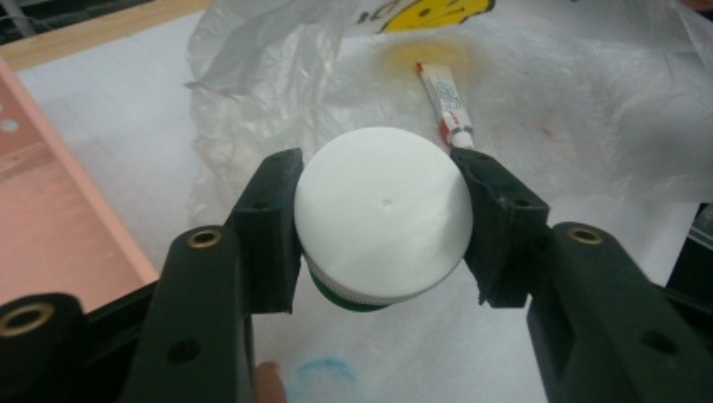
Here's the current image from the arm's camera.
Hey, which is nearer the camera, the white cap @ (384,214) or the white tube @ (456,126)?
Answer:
the white cap
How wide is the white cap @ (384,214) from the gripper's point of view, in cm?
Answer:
3.6 cm
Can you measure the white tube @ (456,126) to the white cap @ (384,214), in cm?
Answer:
23.0 cm
